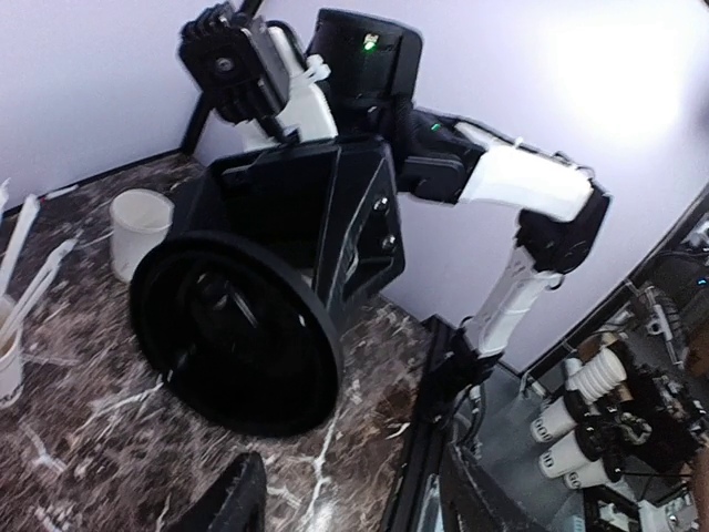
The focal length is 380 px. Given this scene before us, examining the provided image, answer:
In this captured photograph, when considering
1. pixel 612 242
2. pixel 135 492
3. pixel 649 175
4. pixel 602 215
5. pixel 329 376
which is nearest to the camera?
pixel 329 376

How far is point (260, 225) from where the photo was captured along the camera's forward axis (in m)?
0.204

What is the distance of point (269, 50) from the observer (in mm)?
141

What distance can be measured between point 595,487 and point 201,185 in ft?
3.219

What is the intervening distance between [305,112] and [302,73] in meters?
0.022

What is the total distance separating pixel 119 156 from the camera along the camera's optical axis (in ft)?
2.180

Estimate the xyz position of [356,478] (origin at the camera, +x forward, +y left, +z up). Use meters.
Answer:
(0.457, -0.015, -0.282)

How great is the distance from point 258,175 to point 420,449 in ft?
1.700

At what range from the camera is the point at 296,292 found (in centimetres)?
10.9

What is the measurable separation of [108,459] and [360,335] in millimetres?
466

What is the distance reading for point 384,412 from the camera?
0.570m

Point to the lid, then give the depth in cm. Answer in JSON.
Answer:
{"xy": [233, 334], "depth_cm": 14.3}

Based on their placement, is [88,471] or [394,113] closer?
[394,113]

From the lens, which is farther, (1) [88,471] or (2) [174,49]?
(2) [174,49]

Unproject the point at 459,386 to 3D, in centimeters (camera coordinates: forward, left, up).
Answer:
(61.7, -19.7, -20.5)

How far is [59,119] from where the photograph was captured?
0.460m

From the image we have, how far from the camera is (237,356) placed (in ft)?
0.482

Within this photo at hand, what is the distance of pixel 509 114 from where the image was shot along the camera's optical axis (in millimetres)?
639
